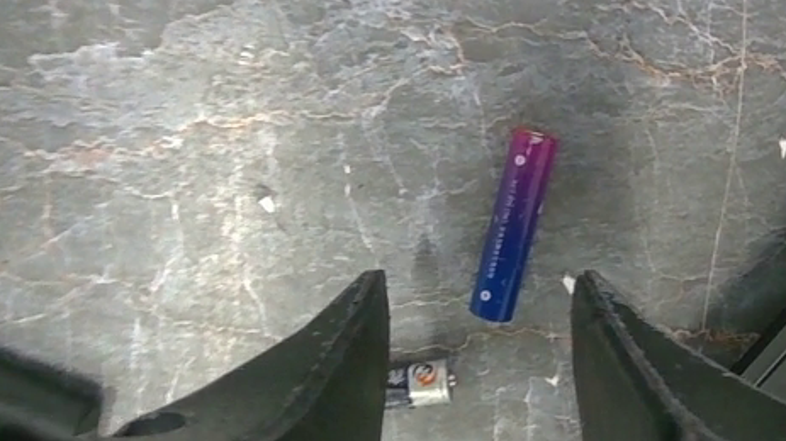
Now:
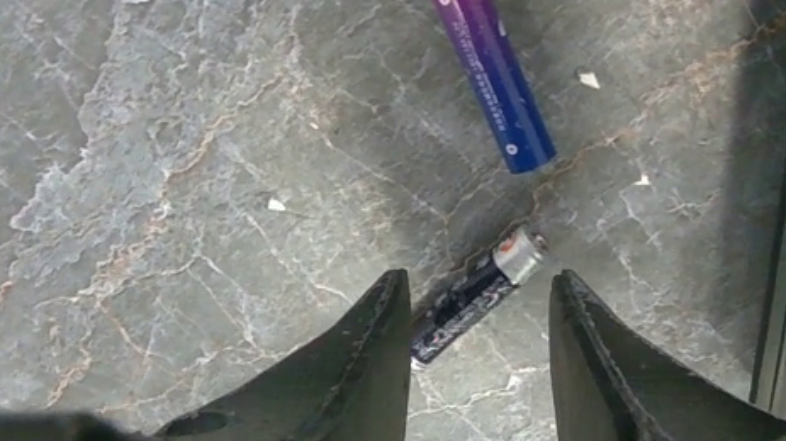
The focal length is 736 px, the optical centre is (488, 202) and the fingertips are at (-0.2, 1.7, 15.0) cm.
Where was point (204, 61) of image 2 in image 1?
[303, 63]
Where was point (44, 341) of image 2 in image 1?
out of view
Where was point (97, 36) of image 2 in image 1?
out of view
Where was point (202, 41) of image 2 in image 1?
[314, 49]
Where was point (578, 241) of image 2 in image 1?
[474, 393]
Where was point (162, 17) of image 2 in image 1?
[299, 9]
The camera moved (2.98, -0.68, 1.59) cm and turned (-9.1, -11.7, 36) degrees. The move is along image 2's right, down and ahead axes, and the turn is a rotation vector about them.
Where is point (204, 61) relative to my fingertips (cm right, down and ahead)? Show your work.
Same point in image 1: (303, 63)
Lens distortion: small
Without the rotation = (303, 63) rotated by (9.1, 11.7, -36) degrees = (364, 44)
Disparity in x = 364 - 204 = 160 px
Pixels from centre = 364 - 488 = -124 px
Depth = (focal length * move right - pixels from centre * move ahead) / disparity = (736 * 2.98 - (-124) * 1.59) / 160 = (2193.28 - (-197.16)) / 160 = 2390.44 / 160 = 14.9 cm
Right of the camera = (x - centre x) * depth / focal length = (204 - 488) * 14.9 / 736 = -5.7 cm
Down from the camera = (y - centre y) * depth / focal length = (61 - 202) * 14.9 / 736 = -2.9 cm
Offset = (right, down, depth) - fingertips = (-5.7, -2.9, 14.9) - (-0.2, 1.7, 15.0) = (-5.5, -4.6, -0.1) cm
Between the fingers? no
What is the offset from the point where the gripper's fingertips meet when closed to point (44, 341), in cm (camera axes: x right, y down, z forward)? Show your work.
Same point in image 1: out of view, so can't triangulate
Depth ~ 17.5 cm
Right of the camera = (x - centre x) * depth / focal length = (44 - 488) * 17.5 / 736 = -10.6 cm
Down from the camera = (y - centre y) * depth / focal length = (341 - 202) * 17.5 / 736 = 3.3 cm
Offset = (right, down, depth) - fingertips = (-10.6, 3.3, 17.5) - (-0.2, 1.7, 15.0) = (-10.4, 1.6, 2.5) cm
Between the fingers? no
